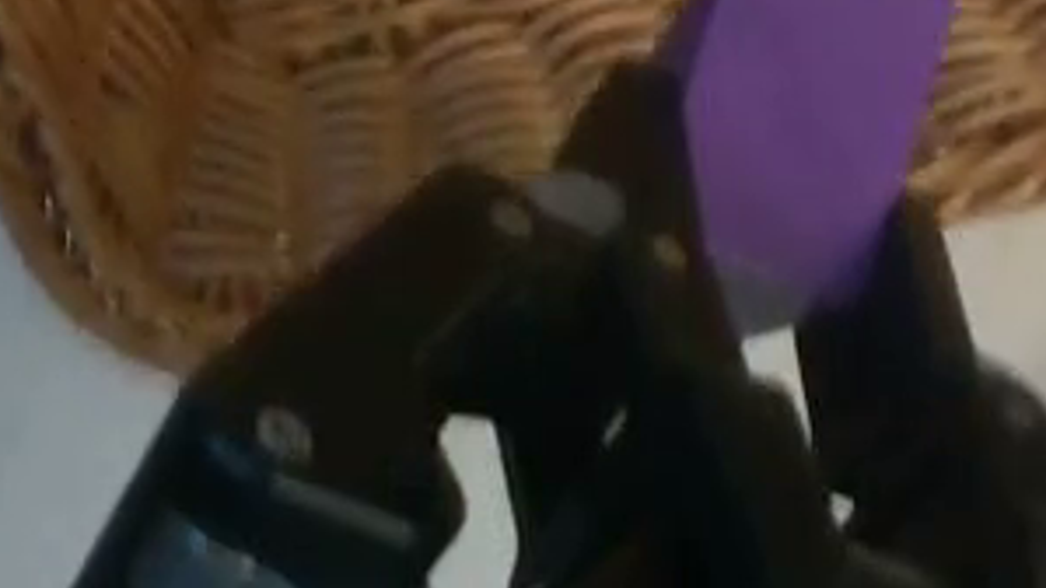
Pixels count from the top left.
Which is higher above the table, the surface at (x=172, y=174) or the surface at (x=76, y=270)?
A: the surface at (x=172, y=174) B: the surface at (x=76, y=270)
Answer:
B
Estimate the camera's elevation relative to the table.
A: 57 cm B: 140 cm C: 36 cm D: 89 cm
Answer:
C
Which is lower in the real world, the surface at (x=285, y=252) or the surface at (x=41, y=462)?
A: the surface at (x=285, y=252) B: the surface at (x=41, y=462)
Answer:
B
